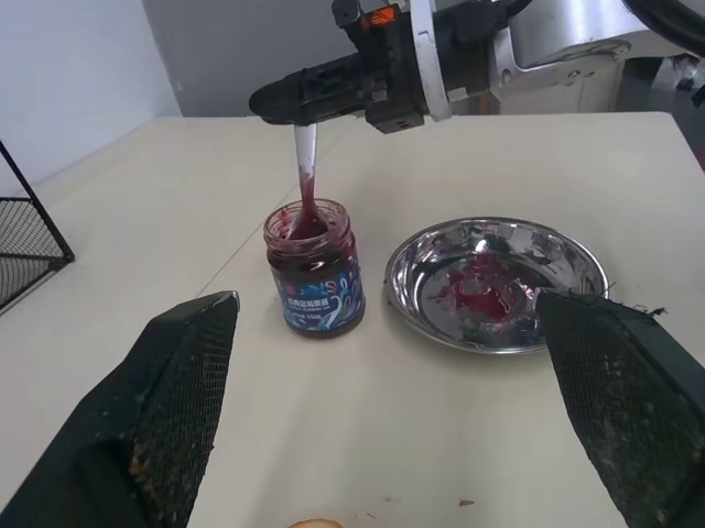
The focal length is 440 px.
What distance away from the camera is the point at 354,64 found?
0.785 feet

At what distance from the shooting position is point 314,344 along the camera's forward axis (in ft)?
0.952

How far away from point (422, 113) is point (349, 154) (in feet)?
0.968

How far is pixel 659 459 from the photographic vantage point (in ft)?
0.206

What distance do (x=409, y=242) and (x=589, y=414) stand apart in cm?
25.1

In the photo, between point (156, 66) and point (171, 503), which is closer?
point (171, 503)

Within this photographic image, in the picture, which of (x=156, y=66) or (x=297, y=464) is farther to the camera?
(x=156, y=66)

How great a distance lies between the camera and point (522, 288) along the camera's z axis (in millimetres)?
302

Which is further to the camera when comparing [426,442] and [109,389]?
[426,442]

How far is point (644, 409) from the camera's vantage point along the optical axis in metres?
0.065

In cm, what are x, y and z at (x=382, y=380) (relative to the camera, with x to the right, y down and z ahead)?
(1.8, 6.8, 26.0)

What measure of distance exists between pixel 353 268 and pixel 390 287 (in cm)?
3.5

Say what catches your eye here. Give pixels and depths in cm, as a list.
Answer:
- spoon (305, 182): 26.6 cm

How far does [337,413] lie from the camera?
9.68 inches

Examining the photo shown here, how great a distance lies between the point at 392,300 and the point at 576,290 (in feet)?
0.394

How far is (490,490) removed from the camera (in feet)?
0.660

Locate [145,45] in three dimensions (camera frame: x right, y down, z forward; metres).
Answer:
(-0.368, -0.396, 0.766)

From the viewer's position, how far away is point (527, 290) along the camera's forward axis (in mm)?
299
